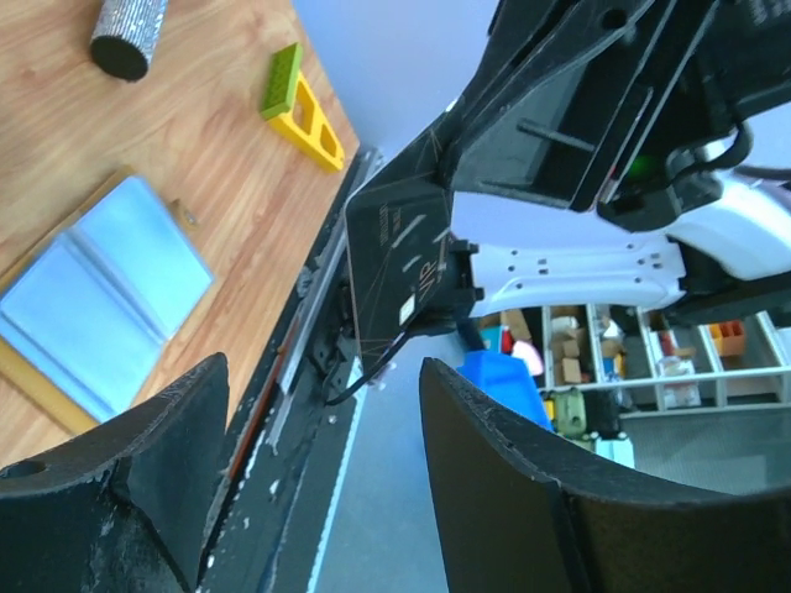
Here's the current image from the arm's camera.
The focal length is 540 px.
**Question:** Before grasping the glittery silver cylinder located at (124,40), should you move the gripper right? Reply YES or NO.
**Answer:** NO.

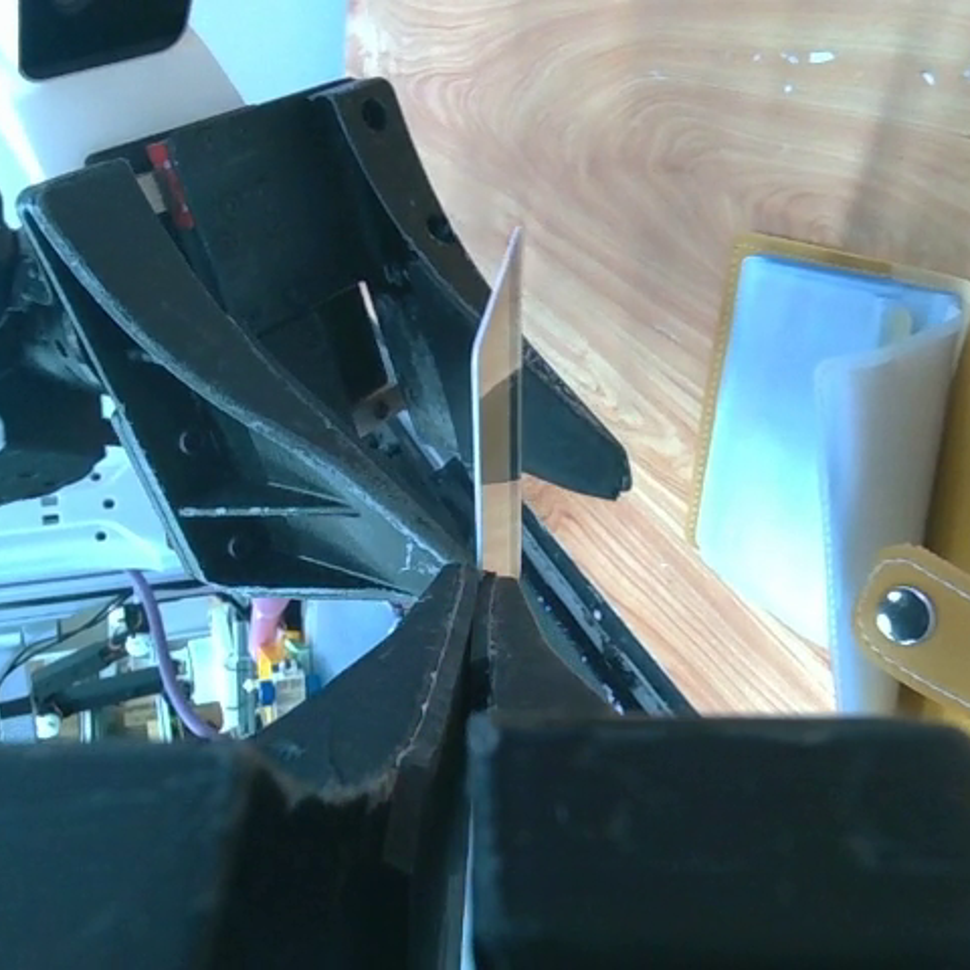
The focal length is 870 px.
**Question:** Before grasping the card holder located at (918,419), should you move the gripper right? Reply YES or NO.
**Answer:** YES.

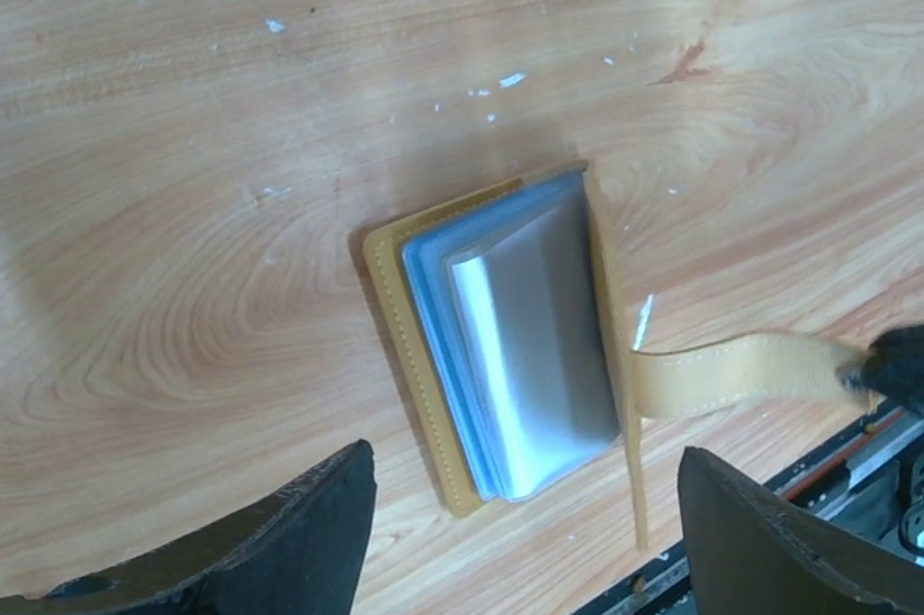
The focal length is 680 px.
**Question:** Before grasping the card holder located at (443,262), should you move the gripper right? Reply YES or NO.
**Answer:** NO.

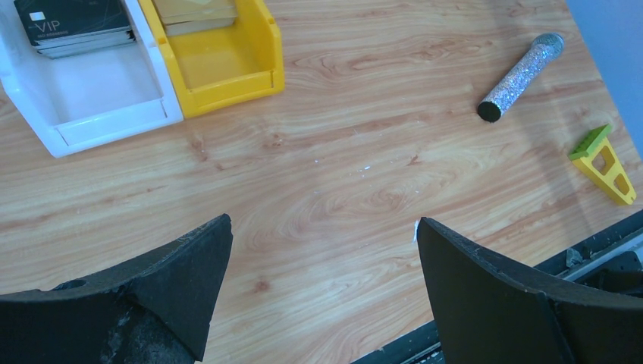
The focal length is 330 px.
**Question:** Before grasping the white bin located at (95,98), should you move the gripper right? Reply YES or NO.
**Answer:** NO.

